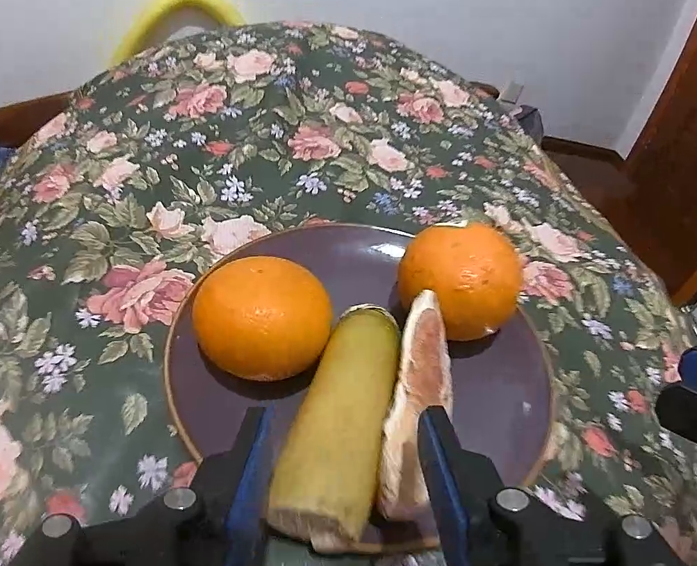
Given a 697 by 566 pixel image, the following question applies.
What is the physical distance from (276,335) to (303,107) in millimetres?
308

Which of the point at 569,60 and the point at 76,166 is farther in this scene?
the point at 569,60

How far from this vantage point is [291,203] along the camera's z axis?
0.32 m

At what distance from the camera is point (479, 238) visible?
212 mm

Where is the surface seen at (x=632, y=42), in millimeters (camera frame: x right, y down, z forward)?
(1314, -1154, 1430)

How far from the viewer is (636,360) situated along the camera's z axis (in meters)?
0.27

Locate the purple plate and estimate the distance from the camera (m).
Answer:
[515, 391], 0.205 m

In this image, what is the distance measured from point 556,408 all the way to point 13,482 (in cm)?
26.8

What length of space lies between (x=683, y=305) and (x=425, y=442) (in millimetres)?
1479

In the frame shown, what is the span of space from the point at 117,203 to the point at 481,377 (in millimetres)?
255

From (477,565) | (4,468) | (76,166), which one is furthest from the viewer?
(76,166)

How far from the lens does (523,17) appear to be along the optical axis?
130.4 cm

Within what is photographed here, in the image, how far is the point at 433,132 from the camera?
1.440 ft

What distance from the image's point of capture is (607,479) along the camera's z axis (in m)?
0.18

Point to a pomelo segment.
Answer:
[417, 398]

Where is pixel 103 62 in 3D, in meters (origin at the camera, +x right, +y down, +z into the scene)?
(-0.763, -0.708, 1.050)

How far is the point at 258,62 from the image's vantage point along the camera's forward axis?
432 millimetres

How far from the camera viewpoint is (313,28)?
509 millimetres

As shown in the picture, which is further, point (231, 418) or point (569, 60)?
point (569, 60)
